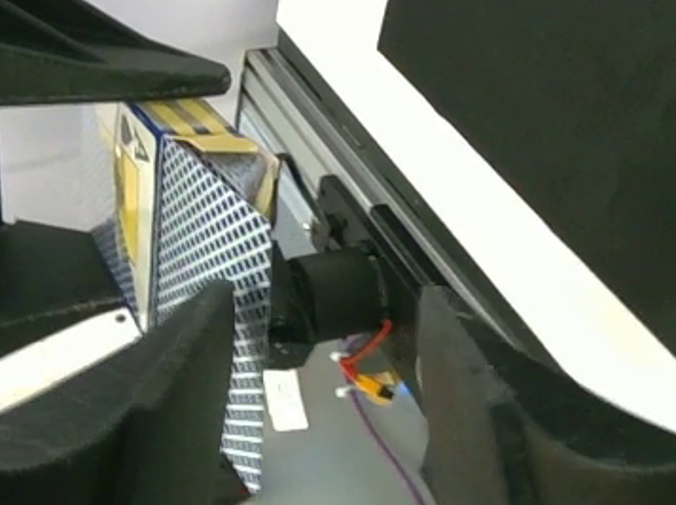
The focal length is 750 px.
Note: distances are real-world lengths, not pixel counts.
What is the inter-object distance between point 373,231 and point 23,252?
31.2cm

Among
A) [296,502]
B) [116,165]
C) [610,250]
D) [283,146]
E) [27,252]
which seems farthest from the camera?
[296,502]

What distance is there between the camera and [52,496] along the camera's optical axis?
5.0cm

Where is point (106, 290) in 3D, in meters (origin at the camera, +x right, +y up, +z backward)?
(-0.074, -0.012, -0.239)

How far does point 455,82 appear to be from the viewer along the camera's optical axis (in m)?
0.431

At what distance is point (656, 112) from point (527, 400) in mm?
260

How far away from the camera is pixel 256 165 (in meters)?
0.176

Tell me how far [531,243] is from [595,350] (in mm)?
65

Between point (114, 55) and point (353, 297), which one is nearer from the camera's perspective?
point (114, 55)

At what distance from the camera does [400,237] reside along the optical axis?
0.513 meters

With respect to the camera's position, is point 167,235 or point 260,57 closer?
point 167,235

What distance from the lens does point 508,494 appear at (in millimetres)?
67

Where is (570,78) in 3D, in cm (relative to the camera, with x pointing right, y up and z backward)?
(11.1, 8.3, -35.1)

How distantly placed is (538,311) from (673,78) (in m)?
0.146

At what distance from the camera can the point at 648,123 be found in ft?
1.033

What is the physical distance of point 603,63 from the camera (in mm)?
331

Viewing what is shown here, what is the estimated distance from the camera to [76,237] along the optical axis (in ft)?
0.863

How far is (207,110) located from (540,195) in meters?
0.227

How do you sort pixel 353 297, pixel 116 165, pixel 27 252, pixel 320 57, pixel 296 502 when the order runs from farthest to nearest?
pixel 296 502 → pixel 320 57 → pixel 353 297 → pixel 27 252 → pixel 116 165

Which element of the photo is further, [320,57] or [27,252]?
[320,57]

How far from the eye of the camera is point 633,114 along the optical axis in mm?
321

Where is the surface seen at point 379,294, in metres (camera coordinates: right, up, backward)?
(0.029, -0.028, -0.518)

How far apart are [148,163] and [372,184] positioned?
35.4 cm
